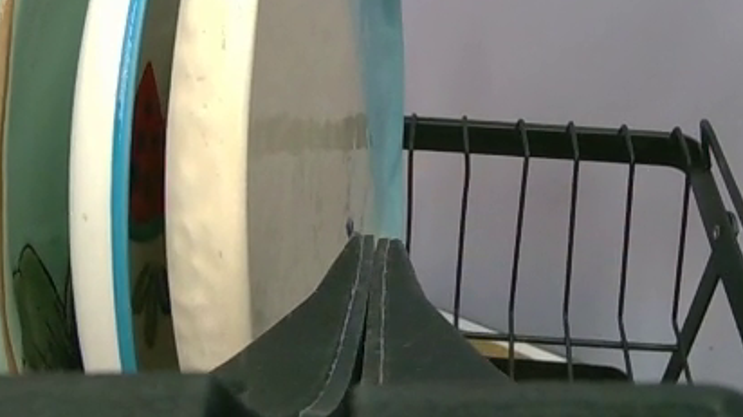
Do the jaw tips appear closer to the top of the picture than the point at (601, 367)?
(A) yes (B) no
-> A
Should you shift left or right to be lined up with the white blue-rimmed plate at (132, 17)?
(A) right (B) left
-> B
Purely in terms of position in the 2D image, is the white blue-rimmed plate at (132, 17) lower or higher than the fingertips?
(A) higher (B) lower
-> A
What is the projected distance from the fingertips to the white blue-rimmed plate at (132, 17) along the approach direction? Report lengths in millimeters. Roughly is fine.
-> 8 millimeters
